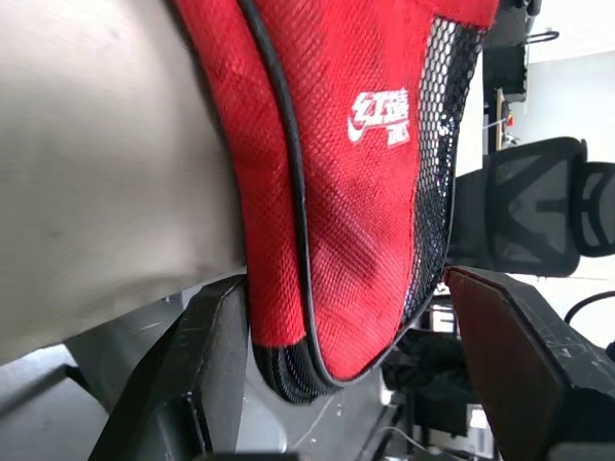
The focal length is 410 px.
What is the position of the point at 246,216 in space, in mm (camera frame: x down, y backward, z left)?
(-3, -95, 14)

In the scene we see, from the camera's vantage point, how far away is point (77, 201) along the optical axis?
0.243 ft

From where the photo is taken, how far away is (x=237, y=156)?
9.1cm

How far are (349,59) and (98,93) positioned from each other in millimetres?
53

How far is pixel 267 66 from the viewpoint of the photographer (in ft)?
0.266

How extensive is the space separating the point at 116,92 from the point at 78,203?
2.2 cm

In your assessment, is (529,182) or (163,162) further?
(529,182)

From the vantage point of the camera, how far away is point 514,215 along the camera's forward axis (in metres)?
1.133

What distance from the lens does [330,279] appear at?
10.7 centimetres

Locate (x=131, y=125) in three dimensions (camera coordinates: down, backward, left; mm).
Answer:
(-20, -79, 34)

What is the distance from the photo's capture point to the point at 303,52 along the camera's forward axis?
0.271ft

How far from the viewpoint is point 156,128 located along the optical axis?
82 millimetres

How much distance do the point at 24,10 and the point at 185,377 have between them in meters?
0.064

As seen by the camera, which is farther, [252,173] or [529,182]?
[529,182]

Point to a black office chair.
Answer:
(544,201)

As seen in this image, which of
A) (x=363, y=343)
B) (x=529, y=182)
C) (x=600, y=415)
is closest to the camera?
(x=600, y=415)

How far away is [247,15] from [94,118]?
3.5cm

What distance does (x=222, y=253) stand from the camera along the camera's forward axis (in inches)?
3.79
